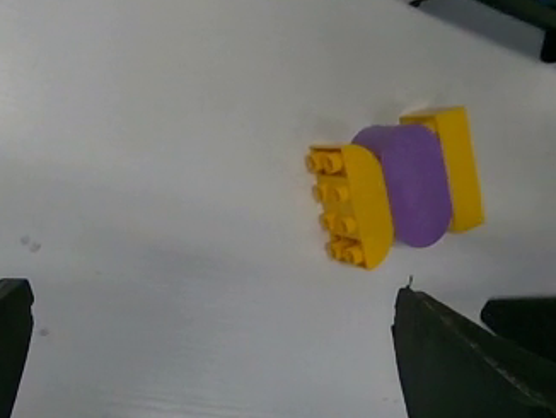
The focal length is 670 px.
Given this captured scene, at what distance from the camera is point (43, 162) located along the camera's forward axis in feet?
0.940

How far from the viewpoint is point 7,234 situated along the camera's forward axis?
0.282 metres

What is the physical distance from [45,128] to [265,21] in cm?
11.8

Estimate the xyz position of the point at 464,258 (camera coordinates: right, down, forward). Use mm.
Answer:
(109, 29, 398)

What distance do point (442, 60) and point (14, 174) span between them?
23.5cm

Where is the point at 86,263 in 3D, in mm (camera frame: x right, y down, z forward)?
(-87, 25, 299)

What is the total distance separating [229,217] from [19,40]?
0.409ft

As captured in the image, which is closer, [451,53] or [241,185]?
[241,185]

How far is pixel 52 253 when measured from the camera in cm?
29.1

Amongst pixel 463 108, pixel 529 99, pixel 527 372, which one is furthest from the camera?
pixel 529 99

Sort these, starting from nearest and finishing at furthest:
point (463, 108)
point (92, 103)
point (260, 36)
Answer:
point (92, 103), point (260, 36), point (463, 108)

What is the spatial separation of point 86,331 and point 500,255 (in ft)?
0.816

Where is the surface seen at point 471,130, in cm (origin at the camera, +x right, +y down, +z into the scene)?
(11.0, -4.5, 39.2)

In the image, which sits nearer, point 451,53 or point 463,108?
point 463,108

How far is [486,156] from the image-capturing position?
0.399 meters

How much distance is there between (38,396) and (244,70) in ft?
0.591

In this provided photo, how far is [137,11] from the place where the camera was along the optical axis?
300mm

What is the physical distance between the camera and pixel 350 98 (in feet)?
1.160

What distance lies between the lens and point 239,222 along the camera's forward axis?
33.2cm

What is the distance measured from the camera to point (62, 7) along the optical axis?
0.933 feet

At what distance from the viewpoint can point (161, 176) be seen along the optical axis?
0.311 m

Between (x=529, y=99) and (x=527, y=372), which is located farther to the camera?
(x=529, y=99)

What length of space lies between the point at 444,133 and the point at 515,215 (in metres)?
0.099
